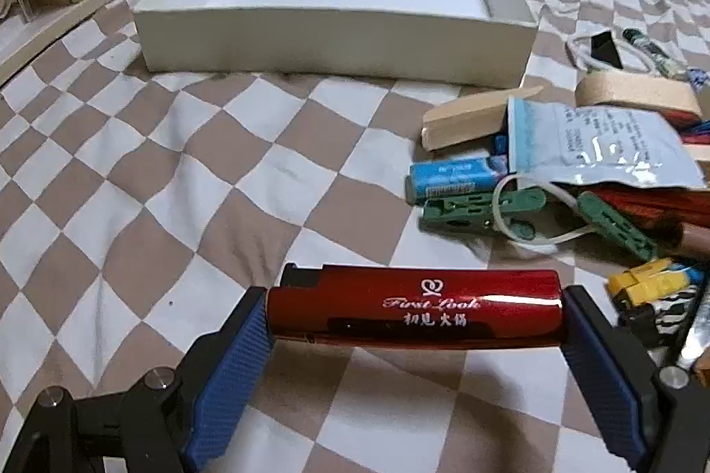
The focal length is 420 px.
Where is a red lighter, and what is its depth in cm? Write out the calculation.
Position in the image: (416, 308)
Endpoints: (415, 348), (417, 269)
Apparent size = √((417 − 415)² + (348 − 269)²) = 79 px
Actual size ≈ 2.1 cm
Depth = focal length × actual size ÷ apparent size = 420 × 2.1 ÷ 79 = 11.2 cm
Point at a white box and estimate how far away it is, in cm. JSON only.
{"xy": [335, 41], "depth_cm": 24.1}
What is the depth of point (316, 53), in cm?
24.6
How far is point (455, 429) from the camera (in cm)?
12.2
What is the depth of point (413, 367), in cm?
13.8
